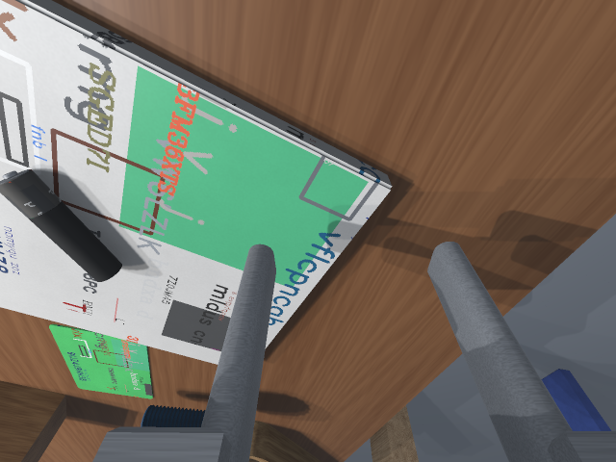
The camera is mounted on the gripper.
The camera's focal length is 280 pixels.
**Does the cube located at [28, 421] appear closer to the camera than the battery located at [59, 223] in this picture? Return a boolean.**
false

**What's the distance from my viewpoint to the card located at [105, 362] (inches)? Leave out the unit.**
7.4

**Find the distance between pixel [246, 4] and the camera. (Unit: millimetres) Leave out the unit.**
72

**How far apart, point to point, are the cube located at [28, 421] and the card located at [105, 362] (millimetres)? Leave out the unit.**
85

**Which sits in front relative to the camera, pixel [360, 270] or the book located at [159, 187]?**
book located at [159, 187]

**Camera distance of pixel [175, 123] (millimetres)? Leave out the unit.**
82

